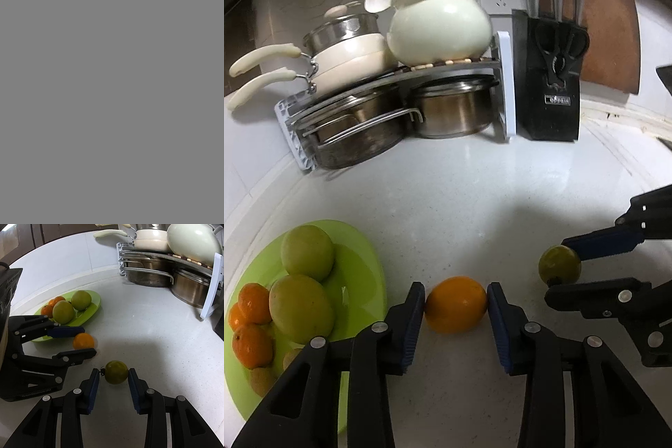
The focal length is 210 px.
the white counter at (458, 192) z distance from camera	0.224 m
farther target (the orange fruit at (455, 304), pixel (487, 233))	pixel (487, 233)
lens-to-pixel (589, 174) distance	0.219 m
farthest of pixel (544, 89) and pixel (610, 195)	pixel (544, 89)
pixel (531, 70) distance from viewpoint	0.228 m
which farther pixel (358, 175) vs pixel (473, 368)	pixel (358, 175)
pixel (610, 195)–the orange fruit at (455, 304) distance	0.211 m
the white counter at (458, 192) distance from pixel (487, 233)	0.066 m
